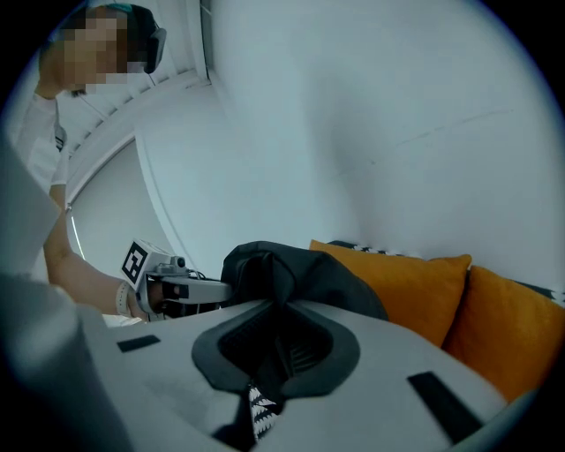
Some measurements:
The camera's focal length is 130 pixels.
Q1. For the backpack at 295,274 and pixel 167,242, which is farther from the camera?
A1. Pixel 167,242, I'd say.

Q2. Which object, pixel 312,146 or pixel 195,220, has more distance to the camera?
A2. It would be pixel 195,220.

Q3. What's the 3D distance pixel 352,139 to the backpack at 295,274?
A3. It's about 15.2 inches.

Q4. What distance separates pixel 361,245 from the camera?
A4. Maybe 17.7 inches.

